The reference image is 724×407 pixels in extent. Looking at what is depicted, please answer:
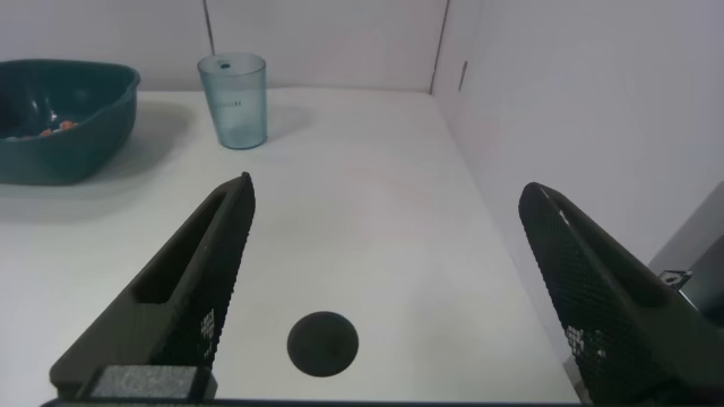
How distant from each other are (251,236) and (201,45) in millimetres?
420

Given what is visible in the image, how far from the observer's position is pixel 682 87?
21.1cm

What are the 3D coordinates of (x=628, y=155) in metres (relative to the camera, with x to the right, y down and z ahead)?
(0.183, -0.036, 0.248)

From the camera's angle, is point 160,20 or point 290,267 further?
point 160,20

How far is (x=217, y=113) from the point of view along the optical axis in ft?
1.566

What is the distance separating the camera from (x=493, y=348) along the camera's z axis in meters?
0.307

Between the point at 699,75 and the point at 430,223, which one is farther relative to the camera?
the point at 430,223

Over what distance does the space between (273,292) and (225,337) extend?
56 millimetres

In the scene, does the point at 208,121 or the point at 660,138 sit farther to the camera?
the point at 208,121

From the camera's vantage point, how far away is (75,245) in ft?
1.189

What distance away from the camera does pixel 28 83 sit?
0.502 m

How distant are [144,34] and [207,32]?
0.344 ft

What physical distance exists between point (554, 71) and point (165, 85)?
63.8 cm

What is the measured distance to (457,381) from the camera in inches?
11.16

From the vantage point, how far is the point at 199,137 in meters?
0.533

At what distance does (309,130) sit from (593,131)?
1.283 ft

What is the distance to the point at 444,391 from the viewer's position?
0.278 m

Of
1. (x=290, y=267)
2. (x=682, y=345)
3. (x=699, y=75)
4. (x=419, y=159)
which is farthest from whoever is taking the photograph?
(x=419, y=159)

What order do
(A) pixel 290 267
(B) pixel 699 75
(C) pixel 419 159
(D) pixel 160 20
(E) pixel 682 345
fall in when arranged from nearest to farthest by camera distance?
(E) pixel 682 345 → (B) pixel 699 75 → (A) pixel 290 267 → (C) pixel 419 159 → (D) pixel 160 20

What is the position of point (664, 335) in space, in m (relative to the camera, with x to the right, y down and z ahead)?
(0.060, 0.025, 0.071)

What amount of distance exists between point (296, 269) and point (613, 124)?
0.287 metres

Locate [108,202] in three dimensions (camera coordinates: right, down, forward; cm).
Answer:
(-28.5, -0.5, 41.4)

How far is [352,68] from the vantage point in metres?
0.671
